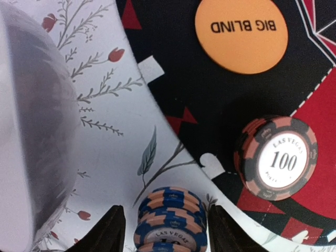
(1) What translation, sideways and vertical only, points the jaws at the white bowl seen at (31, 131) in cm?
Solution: left by 3.3, up by 7.0
